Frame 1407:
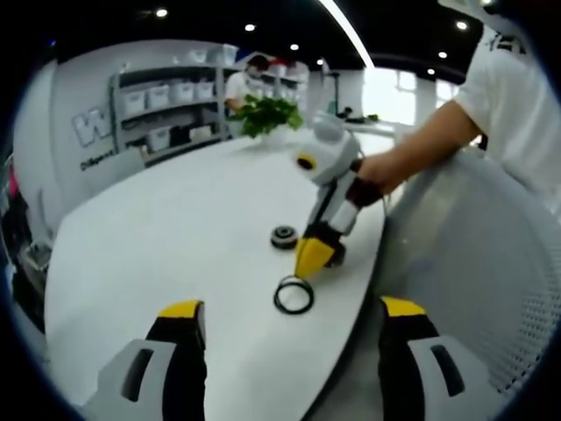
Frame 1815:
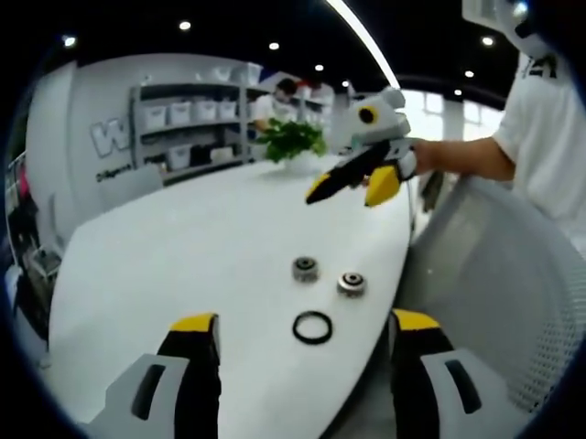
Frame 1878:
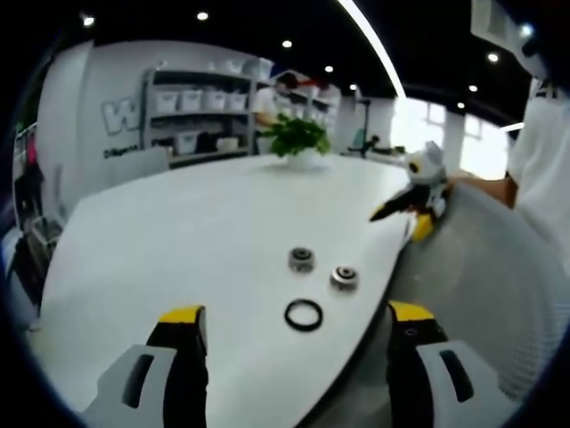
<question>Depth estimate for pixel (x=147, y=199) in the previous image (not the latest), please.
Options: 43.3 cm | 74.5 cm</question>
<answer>74.5 cm</answer>
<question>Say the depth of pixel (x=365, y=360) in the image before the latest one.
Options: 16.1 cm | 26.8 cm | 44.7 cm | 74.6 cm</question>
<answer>16.1 cm</answer>
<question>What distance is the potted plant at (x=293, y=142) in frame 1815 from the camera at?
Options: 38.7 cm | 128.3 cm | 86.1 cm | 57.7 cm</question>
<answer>86.1 cm</answer>
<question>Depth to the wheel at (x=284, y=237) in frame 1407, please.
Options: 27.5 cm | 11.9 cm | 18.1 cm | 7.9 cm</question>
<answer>27.5 cm</answer>
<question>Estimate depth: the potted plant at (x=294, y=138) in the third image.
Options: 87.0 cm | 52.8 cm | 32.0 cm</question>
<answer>87.0 cm</answer>
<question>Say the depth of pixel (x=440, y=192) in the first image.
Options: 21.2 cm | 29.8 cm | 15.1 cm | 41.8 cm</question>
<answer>21.2 cm</answer>
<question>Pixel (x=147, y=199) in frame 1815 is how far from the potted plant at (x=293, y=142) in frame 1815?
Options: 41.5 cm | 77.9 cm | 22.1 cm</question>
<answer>77.9 cm</answer>
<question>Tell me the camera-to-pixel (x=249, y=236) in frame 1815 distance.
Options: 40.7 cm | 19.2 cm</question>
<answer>40.7 cm</answer>
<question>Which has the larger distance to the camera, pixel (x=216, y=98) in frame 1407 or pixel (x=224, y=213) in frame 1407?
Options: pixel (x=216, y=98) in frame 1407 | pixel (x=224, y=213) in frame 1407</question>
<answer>pixel (x=216, y=98) in frame 1407</answer>
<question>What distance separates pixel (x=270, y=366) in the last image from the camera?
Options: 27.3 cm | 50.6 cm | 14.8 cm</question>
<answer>14.8 cm</answer>
